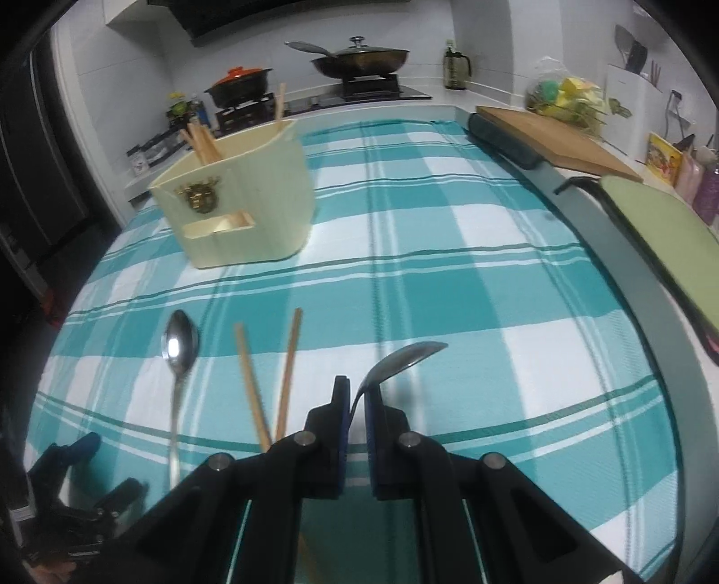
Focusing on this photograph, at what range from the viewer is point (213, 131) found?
0.728 m

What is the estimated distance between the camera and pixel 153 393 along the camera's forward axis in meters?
0.201

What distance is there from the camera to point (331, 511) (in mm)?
135

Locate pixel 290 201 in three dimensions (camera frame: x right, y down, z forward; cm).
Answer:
(-6.5, -11.0, 25.8)

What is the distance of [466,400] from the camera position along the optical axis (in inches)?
6.57

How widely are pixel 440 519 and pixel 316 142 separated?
0.669 meters

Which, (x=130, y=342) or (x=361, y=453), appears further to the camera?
(x=130, y=342)

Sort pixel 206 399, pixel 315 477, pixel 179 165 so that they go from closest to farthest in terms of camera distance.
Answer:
pixel 315 477, pixel 206 399, pixel 179 165

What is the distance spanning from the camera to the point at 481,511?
52 mm

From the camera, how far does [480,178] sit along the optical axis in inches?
13.73

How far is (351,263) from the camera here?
10.47 inches

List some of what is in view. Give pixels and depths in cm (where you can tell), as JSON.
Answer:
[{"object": "small spoon", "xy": [405, 357]}, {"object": "checked tabletop", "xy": [472, 292], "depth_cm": 22.2}]

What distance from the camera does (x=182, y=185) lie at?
20.9 centimetres

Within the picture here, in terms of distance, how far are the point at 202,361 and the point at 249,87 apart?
905 millimetres

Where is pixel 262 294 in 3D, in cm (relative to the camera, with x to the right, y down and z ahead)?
(-9.0, -1.6, 25.8)

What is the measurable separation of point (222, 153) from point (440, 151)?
0.367 meters

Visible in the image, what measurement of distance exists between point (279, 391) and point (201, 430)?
0.244 ft

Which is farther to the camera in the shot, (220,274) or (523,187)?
(523,187)
